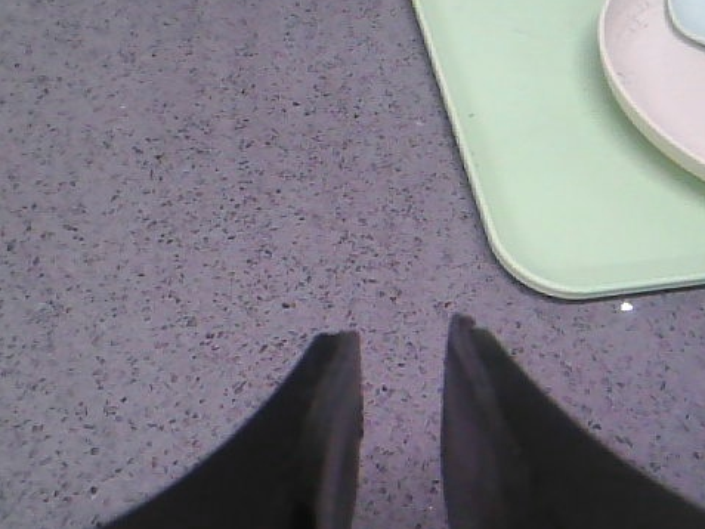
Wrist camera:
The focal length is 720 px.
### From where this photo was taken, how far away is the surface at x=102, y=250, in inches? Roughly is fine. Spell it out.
twelve inches

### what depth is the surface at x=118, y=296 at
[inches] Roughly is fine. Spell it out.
twelve inches

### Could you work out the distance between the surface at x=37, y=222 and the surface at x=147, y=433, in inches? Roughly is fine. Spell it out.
four inches

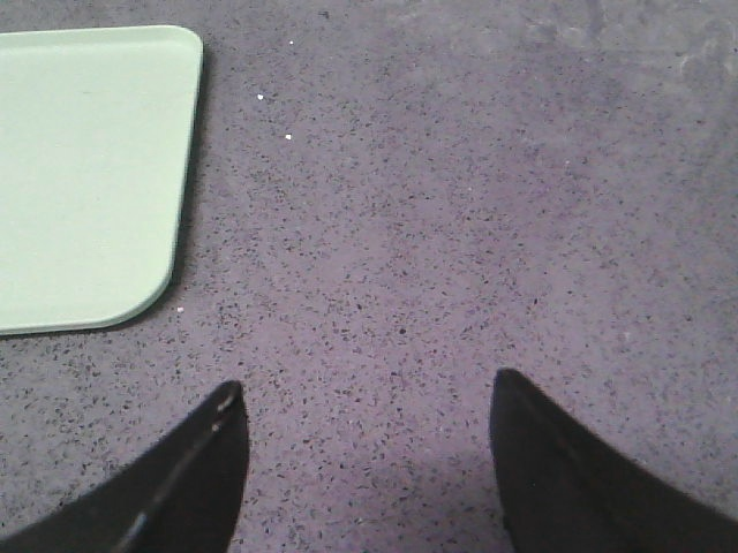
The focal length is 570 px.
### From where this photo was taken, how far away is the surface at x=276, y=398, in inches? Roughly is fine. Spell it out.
eleven inches

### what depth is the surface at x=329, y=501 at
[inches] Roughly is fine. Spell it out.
ten inches

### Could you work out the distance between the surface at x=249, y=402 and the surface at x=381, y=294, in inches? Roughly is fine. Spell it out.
three inches

